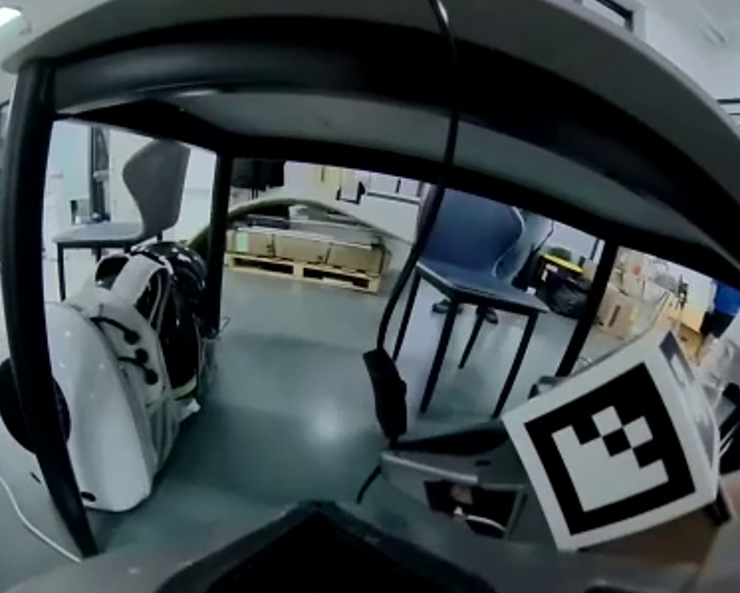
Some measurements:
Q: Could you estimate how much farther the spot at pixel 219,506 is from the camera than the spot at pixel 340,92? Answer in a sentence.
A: The front-to-back separation from the spot at pixel 340,92 back to the spot at pixel 219,506 is 10.6 inches.
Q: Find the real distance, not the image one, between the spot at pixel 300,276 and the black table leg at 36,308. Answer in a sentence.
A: The spot at pixel 300,276 and the black table leg at 36,308 are 77.6 inches apart.
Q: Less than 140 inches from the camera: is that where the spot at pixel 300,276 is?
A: Yes
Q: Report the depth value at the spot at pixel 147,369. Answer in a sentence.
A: From the viewpoint of this photo, the spot at pixel 147,369 is 18.0 inches away.
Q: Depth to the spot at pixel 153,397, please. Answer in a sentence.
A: The estimated depth of the spot at pixel 153,397 from the camera is 18.0 inches.
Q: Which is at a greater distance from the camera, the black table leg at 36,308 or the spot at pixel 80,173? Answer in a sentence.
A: Ranking the black table leg at 36,308 and the spot at pixel 80,173 by depth, the farther comes out as the spot at pixel 80,173.
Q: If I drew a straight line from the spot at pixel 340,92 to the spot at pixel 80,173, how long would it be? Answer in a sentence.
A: Between the spot at pixel 340,92 and the spot at pixel 80,173, the distance is 194.7 inches.
